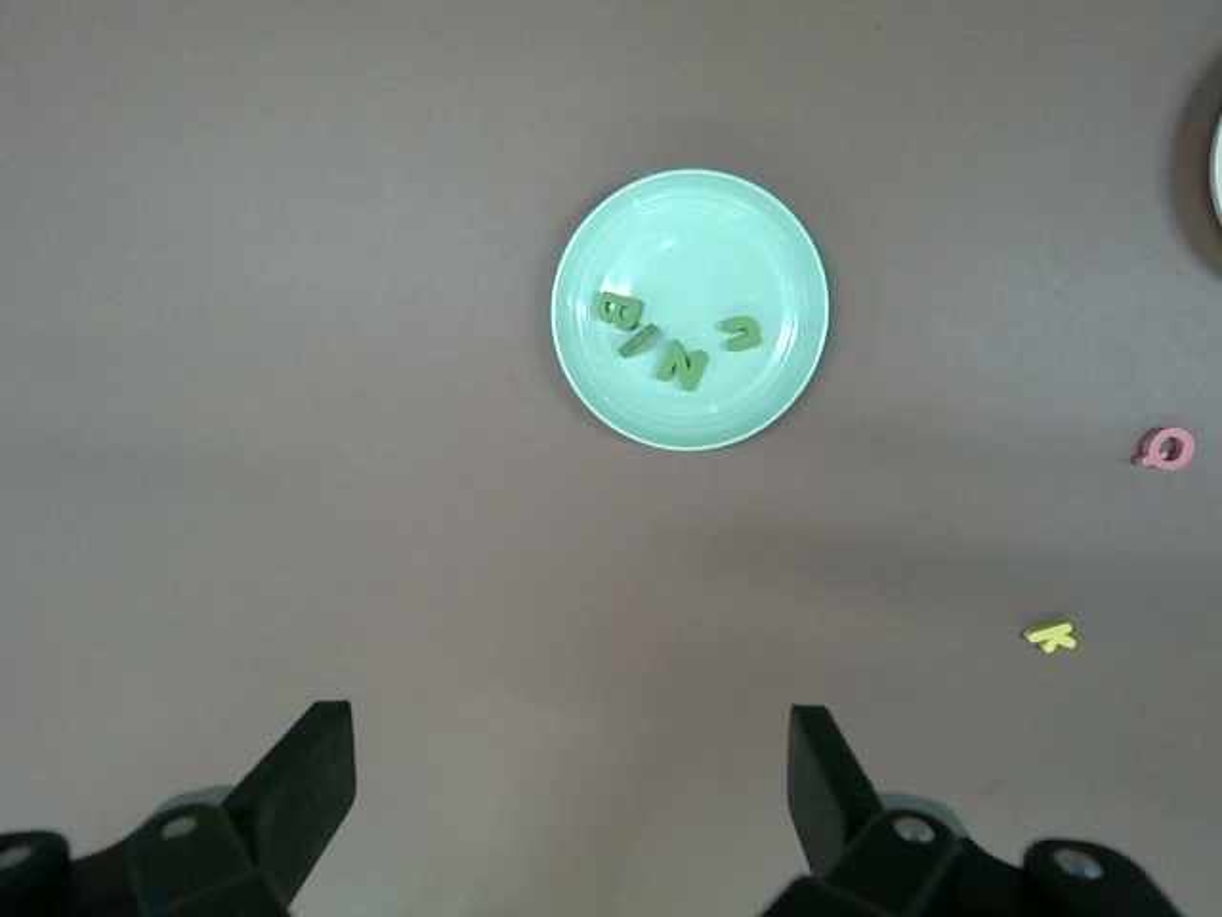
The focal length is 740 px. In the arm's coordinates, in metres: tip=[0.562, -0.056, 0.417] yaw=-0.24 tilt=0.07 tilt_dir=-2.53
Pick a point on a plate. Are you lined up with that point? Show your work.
Plate: pixel (694, 249)
Spot straight below the gripper: (629, 468)
Gap right in the image ~ 0.051 m
Gap up in the image ~ 0.164 m
Image right, in the arm's axes = (cos(yaw), sin(yaw)) = (cos(-0.24), sin(-0.24)) = (0.971, -0.238)
Image up, in the arm's axes = (-sin(yaw), cos(yaw)) = (0.238, 0.971)
Move = gap right * image right + gap up * image up = 0.051 * (0.971, -0.238) + 0.164 * (0.238, 0.971) = (0.089, 0.147) m
Target = tip + move = (0.562, -0.056) + (0.089, 0.147) = (0.651, 0.091) m
Length of the move = sqrt(0.089**2 + 0.147**2) = 0.172 m
Lined up (within 0.02 m)? 0.172 >= 0.02, so no
